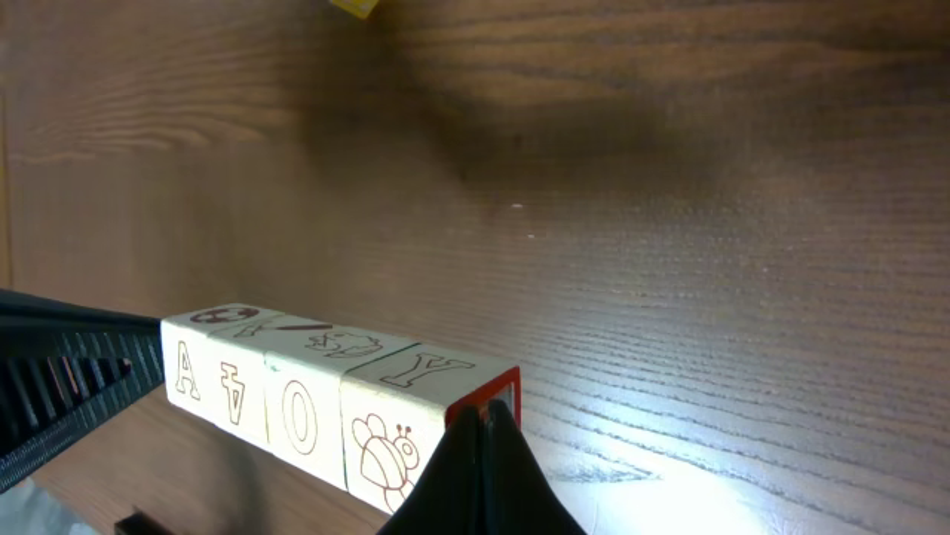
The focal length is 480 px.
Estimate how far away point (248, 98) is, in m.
0.367
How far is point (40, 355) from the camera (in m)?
0.149
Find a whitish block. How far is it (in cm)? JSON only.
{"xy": [404, 393], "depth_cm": 10.0}
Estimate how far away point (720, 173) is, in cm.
20.1
